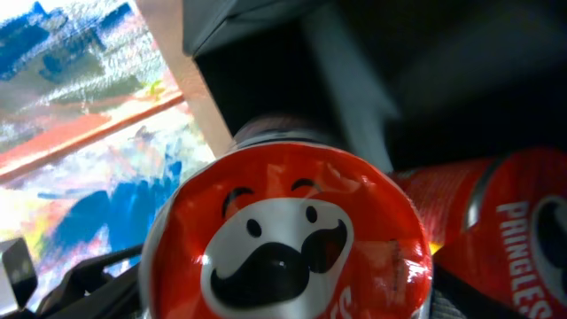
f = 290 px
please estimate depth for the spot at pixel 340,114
roughly 200 millimeters
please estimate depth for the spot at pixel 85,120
roughly 923 millimeters
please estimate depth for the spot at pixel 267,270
roughly 68 millimeters
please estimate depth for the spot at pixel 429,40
roughly 123 millimeters
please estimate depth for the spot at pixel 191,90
roughly 653 millimeters
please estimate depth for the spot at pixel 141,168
roughly 1033 millimeters
